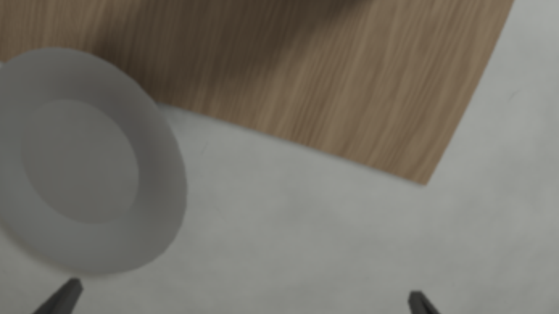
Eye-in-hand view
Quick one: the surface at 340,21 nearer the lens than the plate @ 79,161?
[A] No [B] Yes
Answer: B
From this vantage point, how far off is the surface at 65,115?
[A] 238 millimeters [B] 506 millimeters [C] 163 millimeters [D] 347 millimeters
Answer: A
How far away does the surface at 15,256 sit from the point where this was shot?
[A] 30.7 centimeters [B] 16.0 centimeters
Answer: A
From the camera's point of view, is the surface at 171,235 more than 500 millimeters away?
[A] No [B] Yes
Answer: A
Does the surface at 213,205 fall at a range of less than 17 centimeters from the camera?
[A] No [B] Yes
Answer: A
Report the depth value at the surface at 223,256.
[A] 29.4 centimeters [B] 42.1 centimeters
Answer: A
